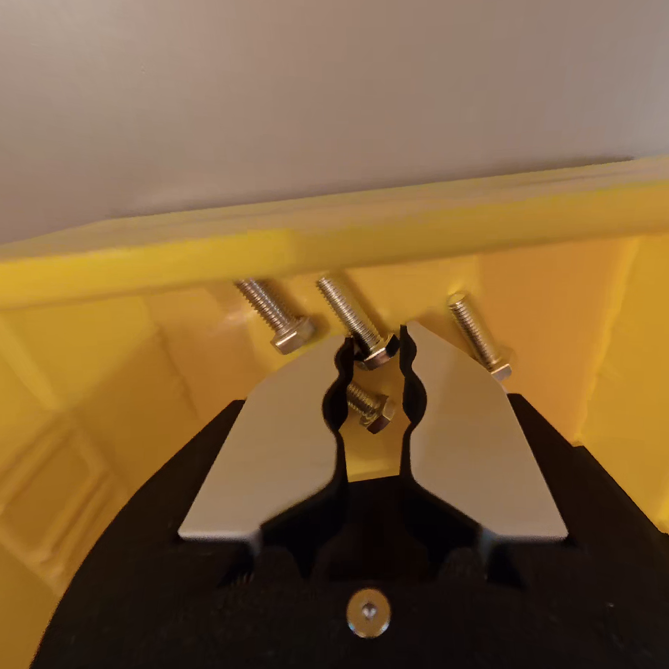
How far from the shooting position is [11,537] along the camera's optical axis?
87 millimetres

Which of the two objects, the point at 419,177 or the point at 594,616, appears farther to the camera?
the point at 419,177

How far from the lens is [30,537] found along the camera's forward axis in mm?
91

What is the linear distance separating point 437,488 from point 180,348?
0.116 metres

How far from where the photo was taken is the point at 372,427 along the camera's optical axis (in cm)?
15.1

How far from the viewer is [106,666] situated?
4.8 centimetres

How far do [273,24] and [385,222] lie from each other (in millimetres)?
97

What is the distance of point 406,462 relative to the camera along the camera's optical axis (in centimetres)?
7.3

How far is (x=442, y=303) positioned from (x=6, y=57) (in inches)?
5.75

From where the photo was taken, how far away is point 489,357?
139 mm

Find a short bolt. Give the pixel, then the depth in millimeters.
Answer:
(370, 408), 152 millimeters

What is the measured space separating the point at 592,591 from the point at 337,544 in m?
0.122

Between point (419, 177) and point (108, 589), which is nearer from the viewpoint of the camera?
point (108, 589)

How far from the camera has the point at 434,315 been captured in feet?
0.471

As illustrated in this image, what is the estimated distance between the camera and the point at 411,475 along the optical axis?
0.070 meters

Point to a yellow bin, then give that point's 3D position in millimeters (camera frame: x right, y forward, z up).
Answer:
[363, 238], at (4, 49, 12)

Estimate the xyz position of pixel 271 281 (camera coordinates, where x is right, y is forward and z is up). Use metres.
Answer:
(-0.021, 0.137, 0.018)

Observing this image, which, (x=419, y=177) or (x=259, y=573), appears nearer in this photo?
(x=259, y=573)

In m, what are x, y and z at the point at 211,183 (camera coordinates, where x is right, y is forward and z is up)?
(-0.038, 0.130, 0.048)
